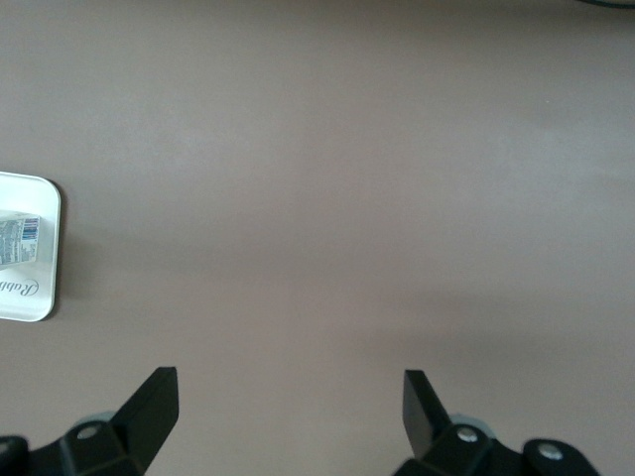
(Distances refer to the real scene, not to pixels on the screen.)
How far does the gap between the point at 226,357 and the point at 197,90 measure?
1.331ft

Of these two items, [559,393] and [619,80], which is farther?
[559,393]

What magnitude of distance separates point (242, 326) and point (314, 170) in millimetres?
264

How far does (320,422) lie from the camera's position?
615mm

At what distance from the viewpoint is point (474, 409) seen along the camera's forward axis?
2.020 feet

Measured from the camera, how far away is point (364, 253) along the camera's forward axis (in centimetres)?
58.5

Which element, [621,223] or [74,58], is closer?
[74,58]

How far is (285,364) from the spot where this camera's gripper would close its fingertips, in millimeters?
463

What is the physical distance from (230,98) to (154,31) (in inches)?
5.65

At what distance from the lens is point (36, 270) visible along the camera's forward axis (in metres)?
0.576

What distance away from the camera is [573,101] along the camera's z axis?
56.5 cm

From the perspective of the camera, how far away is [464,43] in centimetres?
55.4

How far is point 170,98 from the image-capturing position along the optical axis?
55.7 centimetres

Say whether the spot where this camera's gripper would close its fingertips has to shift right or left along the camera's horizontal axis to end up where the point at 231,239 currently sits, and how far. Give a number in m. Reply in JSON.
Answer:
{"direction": "left", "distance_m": 0.122}

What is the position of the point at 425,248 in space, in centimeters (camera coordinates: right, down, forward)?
(16.0, 1.4, 58.6)

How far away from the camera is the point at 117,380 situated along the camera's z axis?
60.3 cm

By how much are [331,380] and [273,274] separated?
19.4cm

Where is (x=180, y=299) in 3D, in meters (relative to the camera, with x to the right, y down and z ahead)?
(-0.215, 0.093, 0.590)

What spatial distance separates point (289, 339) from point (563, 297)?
1.425 ft

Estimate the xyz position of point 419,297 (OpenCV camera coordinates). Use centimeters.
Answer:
(15.4, 8.9, 59.4)

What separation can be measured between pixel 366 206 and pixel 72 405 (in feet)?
1.840

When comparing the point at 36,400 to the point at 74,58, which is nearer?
the point at 74,58

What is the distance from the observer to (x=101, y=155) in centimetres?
56.5

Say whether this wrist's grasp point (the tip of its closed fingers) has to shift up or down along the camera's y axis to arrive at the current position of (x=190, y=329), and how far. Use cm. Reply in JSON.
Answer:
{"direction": "down", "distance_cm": 8.1}

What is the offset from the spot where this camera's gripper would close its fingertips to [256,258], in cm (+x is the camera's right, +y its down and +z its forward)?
(-8.6, -3.1, 42.1)
